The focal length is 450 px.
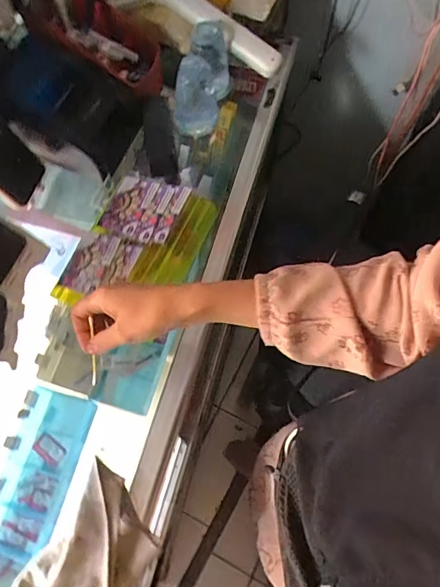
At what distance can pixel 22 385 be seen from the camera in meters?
0.887

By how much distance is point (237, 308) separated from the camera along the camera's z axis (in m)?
0.424

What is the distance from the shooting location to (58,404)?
2.184ft

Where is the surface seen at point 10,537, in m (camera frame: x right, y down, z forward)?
(-0.280, 0.326, 0.598)

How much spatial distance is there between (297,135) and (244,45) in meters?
0.491

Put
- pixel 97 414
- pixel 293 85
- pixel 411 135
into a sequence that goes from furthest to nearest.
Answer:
pixel 293 85 → pixel 411 135 → pixel 97 414

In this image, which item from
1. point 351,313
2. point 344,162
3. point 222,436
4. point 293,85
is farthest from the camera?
point 222,436

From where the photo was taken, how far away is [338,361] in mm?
452

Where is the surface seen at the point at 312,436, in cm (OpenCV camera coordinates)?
(8.4, 12.9, 40.6)

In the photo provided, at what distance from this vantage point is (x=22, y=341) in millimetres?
926

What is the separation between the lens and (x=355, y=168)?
121.6cm

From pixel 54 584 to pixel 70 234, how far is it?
620 millimetres

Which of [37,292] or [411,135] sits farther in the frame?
[37,292]

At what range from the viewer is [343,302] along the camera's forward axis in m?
0.403

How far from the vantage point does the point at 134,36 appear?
25.71 inches

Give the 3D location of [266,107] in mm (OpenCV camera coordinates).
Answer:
(76, -301, 726)

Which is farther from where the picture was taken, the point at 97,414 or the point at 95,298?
the point at 97,414

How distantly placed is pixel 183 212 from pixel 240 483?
3.138 feet

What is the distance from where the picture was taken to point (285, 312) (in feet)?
1.341

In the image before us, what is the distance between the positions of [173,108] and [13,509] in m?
0.616

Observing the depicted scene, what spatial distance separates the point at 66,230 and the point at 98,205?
0.648 feet

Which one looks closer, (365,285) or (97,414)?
(365,285)

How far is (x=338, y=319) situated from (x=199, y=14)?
52.1 centimetres
